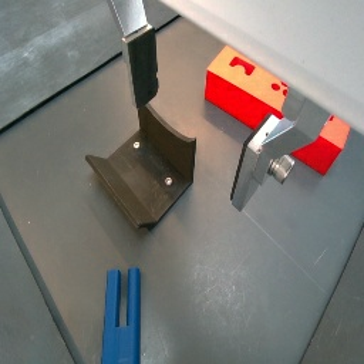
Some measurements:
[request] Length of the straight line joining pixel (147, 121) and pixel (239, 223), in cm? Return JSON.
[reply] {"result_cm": 18.2}
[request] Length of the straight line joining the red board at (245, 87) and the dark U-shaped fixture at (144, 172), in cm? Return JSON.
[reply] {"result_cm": 19.6}
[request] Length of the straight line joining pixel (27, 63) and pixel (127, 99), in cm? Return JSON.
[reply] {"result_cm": 18.3}
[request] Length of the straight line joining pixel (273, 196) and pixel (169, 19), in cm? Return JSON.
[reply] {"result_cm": 41.4}
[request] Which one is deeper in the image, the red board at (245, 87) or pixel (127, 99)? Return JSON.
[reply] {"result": "pixel (127, 99)"}
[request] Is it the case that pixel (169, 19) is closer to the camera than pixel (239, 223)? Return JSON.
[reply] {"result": false}
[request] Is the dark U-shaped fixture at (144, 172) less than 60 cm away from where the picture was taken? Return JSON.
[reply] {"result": true}
